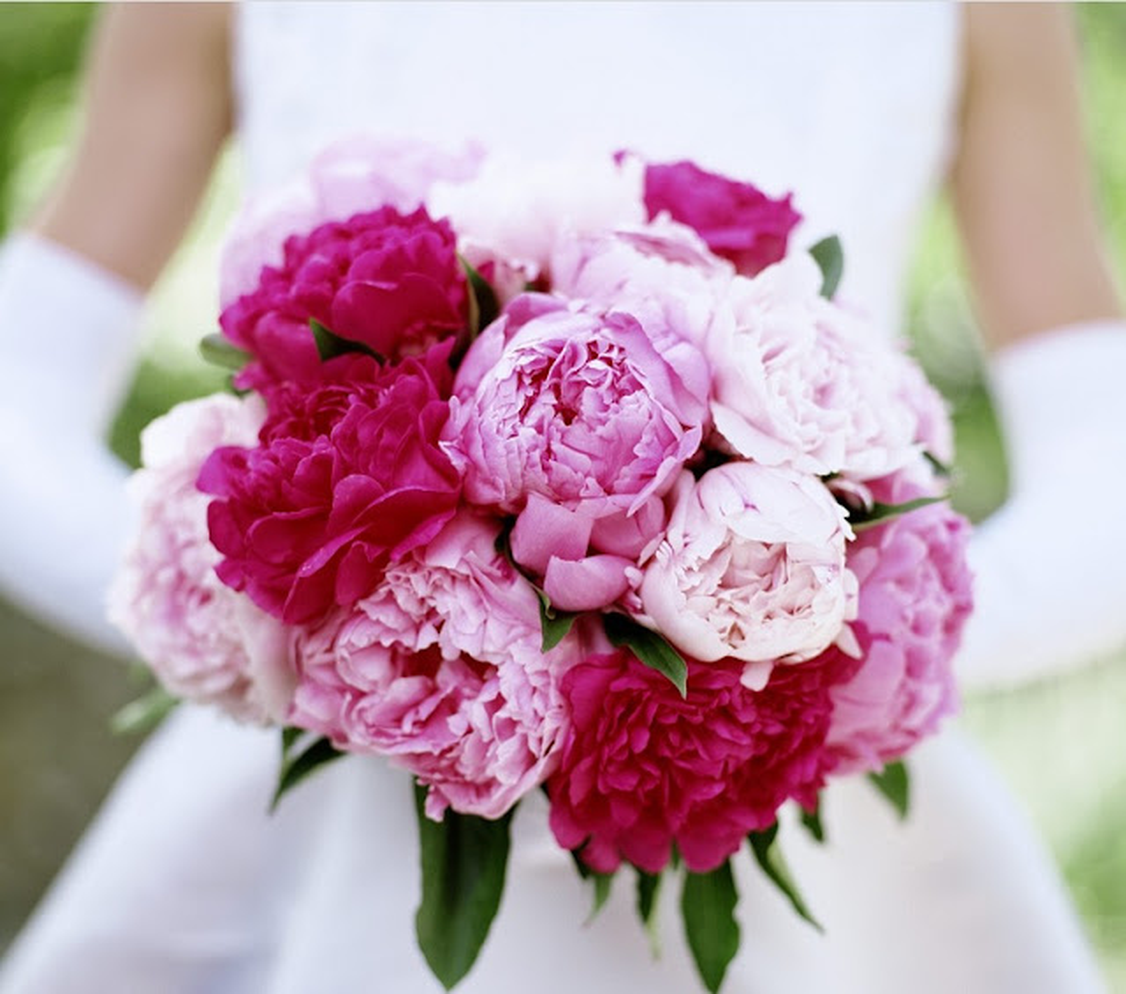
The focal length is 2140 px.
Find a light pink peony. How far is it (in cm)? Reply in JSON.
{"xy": [187, 581], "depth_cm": 73.5}
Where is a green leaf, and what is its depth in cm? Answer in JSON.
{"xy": [458, 887], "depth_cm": 71.4}
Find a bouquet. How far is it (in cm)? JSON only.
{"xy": [556, 519], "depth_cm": 65.9}
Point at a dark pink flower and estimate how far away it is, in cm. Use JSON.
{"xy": [685, 759], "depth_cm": 67.3}
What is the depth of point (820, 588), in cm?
66.1
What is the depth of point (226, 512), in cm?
68.1
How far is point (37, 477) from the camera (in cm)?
93.0
